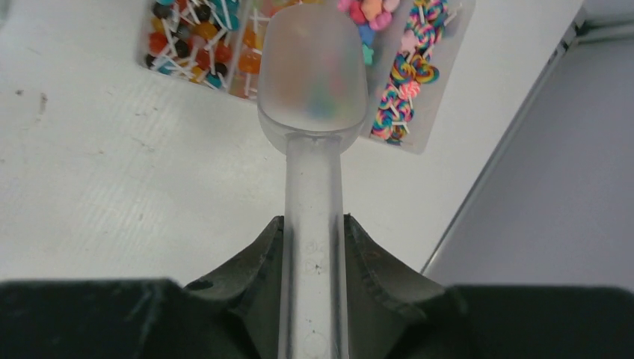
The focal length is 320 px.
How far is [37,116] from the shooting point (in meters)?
0.27

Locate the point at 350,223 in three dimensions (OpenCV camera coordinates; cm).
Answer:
(1.3, 1.6, 12.8)

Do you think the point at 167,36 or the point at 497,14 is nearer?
the point at 167,36

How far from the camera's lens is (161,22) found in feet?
0.86

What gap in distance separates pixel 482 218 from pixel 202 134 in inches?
16.50

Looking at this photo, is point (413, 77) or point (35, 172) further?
point (413, 77)

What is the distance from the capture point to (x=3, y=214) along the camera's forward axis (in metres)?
0.28

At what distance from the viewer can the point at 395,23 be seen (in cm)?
32.5

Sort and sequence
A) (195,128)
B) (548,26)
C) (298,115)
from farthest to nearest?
(548,26), (195,128), (298,115)

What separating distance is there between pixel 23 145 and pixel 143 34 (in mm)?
139

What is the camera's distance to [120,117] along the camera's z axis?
29.3 cm

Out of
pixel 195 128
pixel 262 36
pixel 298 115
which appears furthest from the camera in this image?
pixel 195 128

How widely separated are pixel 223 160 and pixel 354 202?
168mm

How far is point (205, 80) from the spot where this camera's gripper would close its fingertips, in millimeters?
198

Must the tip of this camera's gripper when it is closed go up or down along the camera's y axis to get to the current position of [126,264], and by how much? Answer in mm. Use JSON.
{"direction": "down", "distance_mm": 66}

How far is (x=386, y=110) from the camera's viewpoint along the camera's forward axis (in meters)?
0.35

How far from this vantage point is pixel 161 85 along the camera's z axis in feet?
0.98

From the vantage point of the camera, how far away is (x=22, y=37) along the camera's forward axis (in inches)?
10.04

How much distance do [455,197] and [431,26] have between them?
23.9cm

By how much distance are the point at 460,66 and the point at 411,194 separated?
0.18 metres

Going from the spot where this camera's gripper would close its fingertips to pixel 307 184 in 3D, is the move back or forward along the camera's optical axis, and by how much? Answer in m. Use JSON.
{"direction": "back", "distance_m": 0.021}

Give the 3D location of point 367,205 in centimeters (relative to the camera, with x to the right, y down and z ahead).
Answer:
(6.4, 2.9, 41.6)

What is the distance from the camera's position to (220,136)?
12.98 inches

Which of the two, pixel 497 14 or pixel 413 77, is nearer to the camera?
pixel 413 77

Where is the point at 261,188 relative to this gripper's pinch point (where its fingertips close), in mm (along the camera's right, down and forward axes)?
(-61, -12, 210)

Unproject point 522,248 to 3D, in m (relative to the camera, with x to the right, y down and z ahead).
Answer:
(0.282, 0.091, 0.442)

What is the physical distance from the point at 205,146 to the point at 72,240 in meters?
0.15
